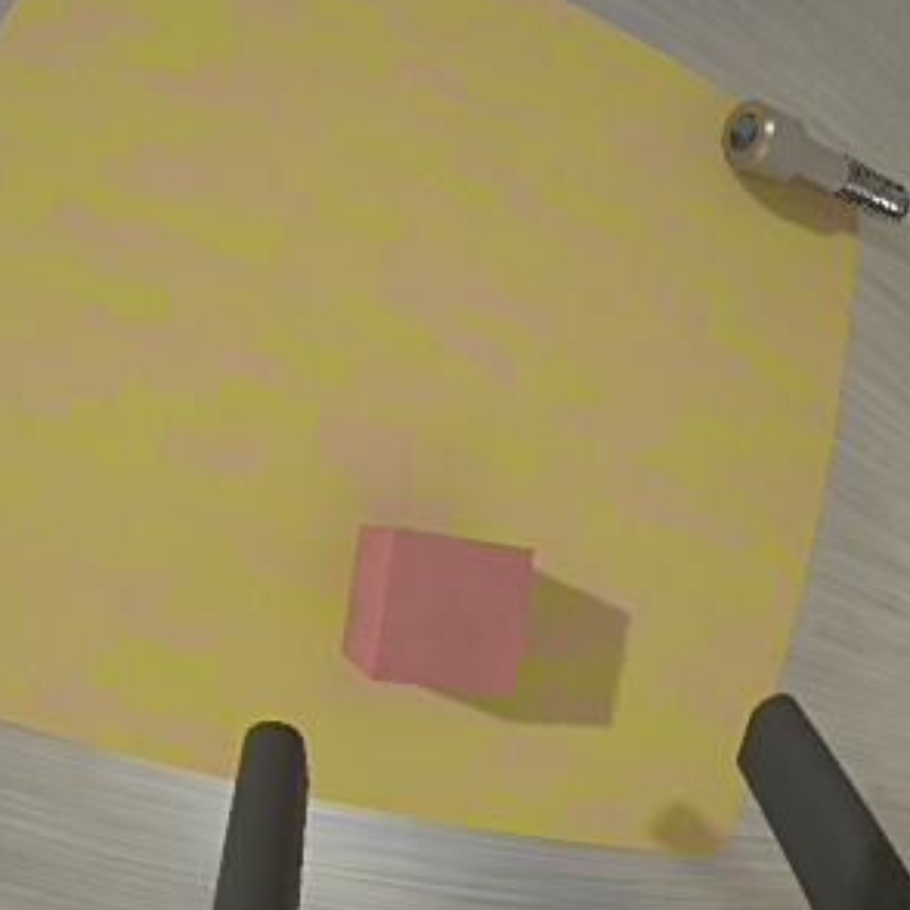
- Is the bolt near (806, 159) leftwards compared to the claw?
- No
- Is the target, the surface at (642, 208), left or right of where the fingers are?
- Right
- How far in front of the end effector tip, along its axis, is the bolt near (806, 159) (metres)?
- 0.185 metres
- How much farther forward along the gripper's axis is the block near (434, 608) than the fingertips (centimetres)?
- 7.3 centimetres
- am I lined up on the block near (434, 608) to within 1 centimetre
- No
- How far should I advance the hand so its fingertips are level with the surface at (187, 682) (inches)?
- 3.3 inches
